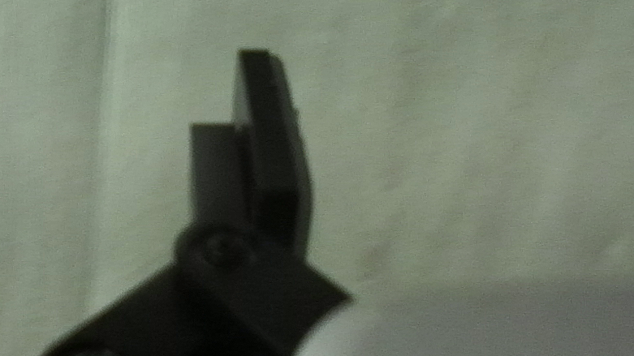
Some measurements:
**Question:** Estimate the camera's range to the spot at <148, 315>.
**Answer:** 106 mm

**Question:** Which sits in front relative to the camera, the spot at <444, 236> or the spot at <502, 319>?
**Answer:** The spot at <502, 319>

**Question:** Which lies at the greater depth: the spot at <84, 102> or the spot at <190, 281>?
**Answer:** The spot at <84, 102>

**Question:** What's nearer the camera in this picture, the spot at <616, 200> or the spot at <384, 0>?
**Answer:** The spot at <384, 0>

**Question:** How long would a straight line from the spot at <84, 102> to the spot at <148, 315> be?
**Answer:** 303 mm

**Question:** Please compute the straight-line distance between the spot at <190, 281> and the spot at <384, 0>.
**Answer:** 299 mm

